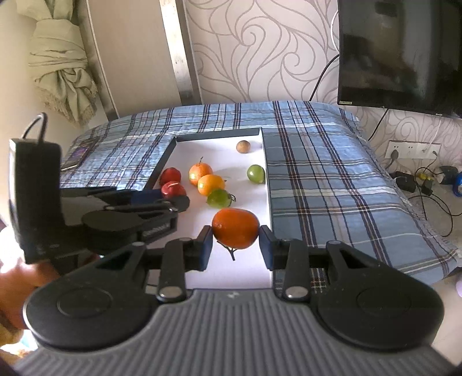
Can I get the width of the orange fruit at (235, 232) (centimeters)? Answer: 3.1 centimeters
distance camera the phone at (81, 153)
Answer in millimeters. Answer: 513 millimeters
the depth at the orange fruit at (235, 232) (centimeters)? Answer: 14.0 centimeters
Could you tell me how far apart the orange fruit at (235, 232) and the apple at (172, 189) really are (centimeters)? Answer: 13.9 centimeters
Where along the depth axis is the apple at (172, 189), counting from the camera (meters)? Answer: 0.254 meters
